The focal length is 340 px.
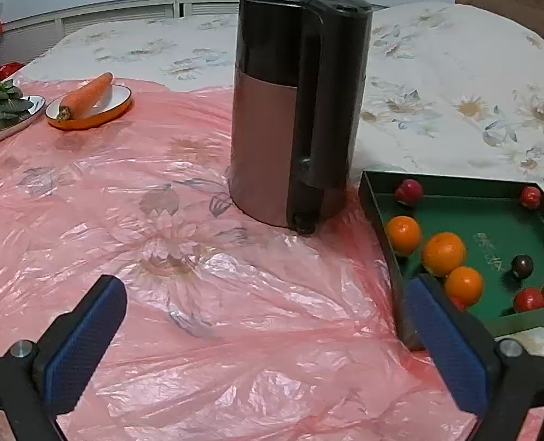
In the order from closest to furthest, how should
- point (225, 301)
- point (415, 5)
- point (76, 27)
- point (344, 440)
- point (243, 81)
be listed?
point (344, 440) < point (225, 301) < point (243, 81) < point (415, 5) < point (76, 27)

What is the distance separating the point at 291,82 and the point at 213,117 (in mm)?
268

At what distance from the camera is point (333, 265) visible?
0.31 meters

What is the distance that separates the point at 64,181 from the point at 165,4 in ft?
5.87

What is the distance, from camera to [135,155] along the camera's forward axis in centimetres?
42.3

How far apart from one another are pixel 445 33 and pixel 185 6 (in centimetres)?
154.2

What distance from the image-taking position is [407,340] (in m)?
0.23

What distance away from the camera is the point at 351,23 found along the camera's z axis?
0.606ft

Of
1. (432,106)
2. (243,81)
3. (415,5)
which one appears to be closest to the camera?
(243,81)

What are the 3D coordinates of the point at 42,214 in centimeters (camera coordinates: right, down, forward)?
(-26.5, 0.1, 32.2)

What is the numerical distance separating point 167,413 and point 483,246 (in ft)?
1.18

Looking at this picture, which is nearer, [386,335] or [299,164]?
[386,335]

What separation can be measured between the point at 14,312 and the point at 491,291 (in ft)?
1.48

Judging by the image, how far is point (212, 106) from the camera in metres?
0.53

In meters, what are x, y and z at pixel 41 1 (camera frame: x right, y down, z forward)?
(-1.479, -1.332, 1.389)

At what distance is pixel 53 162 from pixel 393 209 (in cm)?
46.1

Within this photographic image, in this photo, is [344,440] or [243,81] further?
[243,81]

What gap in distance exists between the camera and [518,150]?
0.51 m

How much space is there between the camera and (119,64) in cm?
74.1

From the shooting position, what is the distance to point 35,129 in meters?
0.47

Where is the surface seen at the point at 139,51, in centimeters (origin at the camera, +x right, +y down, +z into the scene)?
(-39.5, -49.4, 84.5)

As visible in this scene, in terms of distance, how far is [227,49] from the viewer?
87.0cm
